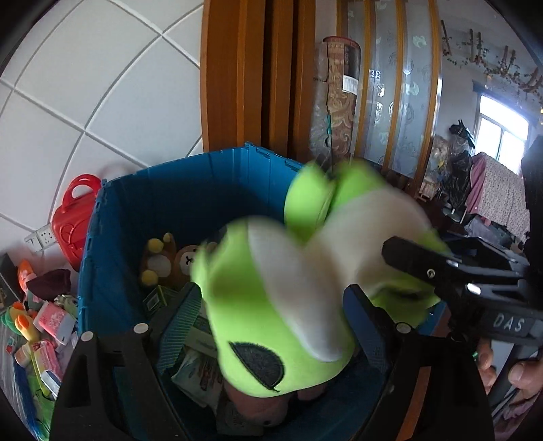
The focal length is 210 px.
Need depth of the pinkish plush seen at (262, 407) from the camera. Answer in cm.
Close to 17.3 centimeters.

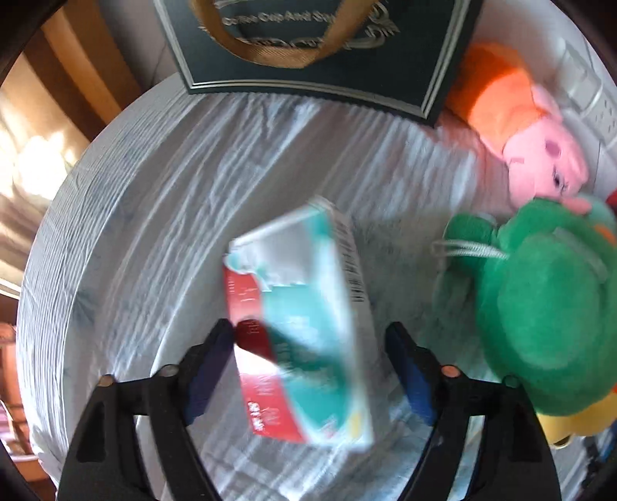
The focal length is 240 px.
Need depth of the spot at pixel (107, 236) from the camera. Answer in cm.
Close to 15.2 centimeters.

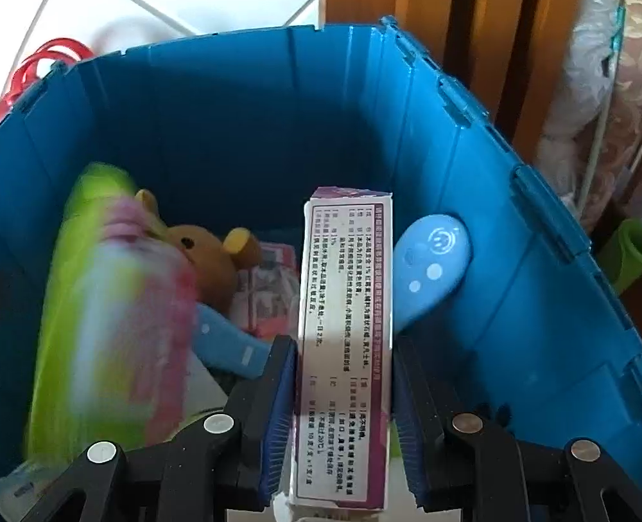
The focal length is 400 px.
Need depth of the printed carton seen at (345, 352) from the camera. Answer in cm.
Close to 11.2 centimeters.

